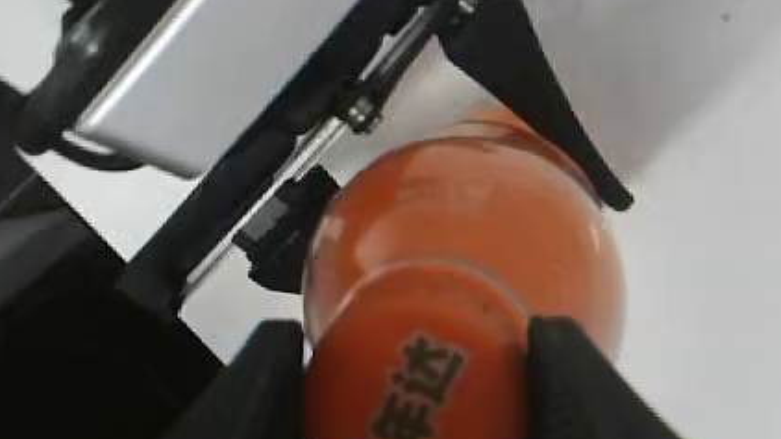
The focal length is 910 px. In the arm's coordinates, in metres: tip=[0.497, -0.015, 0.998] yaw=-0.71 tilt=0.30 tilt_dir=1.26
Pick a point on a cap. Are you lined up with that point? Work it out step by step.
Cap: pixel (408, 419)
Spot straight below the gripper: (419, 387)
Gap right in the picture ≈ -0.001 m
Gap up in the picture ≈ -0.001 m
Picture right, in the arm's axes = (cos(yaw), sin(yaw)) = (cos(-0.71), sin(-0.71)) = (0.758, -0.652)
Picture up, in the arm's axes = (-sin(yaw), cos(yaw)) = (0.652, 0.758)
Move = gap right × picture right + gap up × picture up = -0.001 × (0.758, -0.652) + (-0.001) × (0.652, 0.758) = (-0.001, 0.000) m
New position = tip + move = (0.497, -0.015) + (-0.001, 0.000) = (0.496, -0.015) m
Length of the move = √((-0.001)² + 0.000²) = 0.001 m
Lined up (within 0.02 m)? 0.001 < 0.02, so yes
